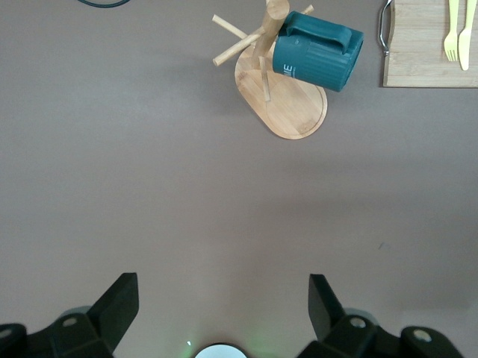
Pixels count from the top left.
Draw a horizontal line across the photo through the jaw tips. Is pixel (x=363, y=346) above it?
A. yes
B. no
B. no
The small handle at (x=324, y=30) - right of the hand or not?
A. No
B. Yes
B. Yes
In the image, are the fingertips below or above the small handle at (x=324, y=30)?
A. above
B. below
B. below
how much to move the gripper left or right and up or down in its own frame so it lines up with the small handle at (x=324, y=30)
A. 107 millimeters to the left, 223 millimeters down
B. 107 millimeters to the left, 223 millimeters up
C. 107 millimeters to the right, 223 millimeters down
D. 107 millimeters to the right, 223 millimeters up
D. 107 millimeters to the right, 223 millimeters up
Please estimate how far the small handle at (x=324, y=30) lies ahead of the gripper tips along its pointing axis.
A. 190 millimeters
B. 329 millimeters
A. 190 millimeters
